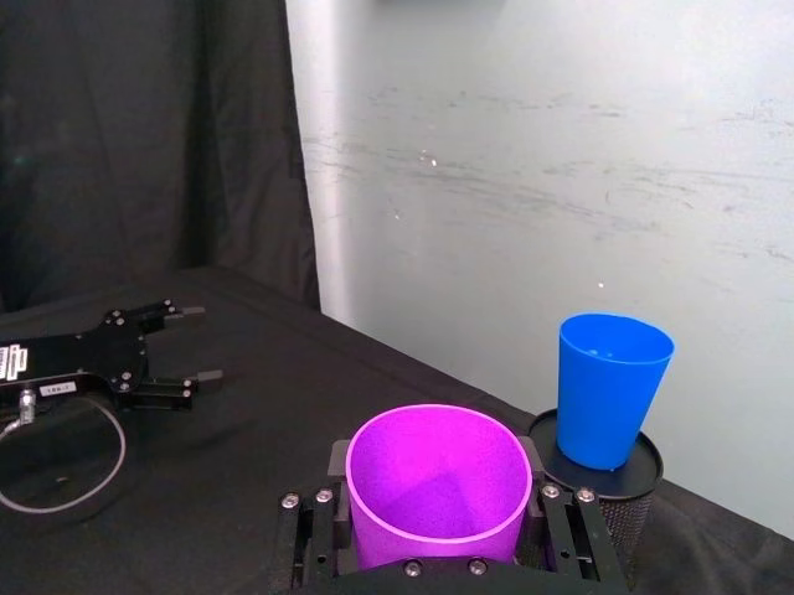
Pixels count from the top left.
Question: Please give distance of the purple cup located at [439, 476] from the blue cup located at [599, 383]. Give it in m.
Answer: 0.143 m

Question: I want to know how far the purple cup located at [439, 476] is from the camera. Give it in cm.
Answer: 16.6 cm

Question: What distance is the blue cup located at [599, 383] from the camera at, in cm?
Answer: 26.9 cm

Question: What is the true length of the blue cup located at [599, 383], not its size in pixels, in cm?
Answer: 9.6 cm

